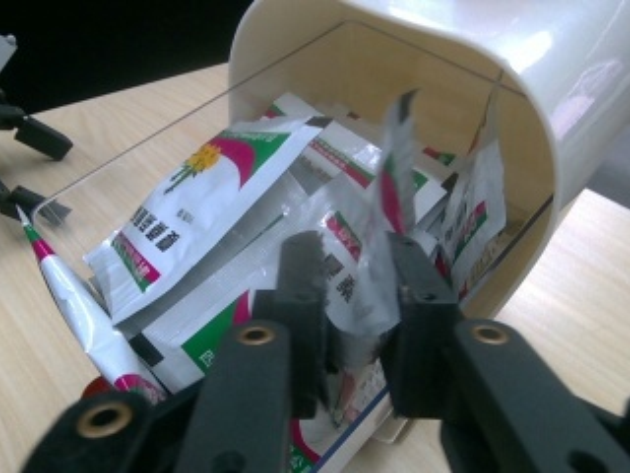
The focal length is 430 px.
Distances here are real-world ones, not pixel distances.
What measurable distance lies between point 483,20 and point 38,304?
0.292 metres

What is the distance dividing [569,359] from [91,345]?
305mm

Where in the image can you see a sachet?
(378,211)

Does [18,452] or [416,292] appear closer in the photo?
[416,292]

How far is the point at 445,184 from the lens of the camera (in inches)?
6.72

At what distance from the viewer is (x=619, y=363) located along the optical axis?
29.8cm

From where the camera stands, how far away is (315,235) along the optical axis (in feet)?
0.352

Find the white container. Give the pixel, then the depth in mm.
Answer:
[520,60], 102 mm

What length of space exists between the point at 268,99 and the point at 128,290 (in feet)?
0.346

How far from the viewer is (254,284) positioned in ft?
0.362

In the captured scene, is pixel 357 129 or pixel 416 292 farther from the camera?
pixel 357 129

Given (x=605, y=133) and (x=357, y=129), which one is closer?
(x=605, y=133)

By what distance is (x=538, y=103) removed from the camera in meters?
0.099

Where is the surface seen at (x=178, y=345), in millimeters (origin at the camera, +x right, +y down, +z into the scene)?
(-35, 28, 109)

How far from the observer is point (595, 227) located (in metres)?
0.405

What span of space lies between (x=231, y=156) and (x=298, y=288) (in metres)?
0.078

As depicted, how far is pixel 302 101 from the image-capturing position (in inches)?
7.48

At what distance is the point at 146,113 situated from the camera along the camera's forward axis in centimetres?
44.8

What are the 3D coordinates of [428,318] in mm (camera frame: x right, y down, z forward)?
(20, 14, 75)
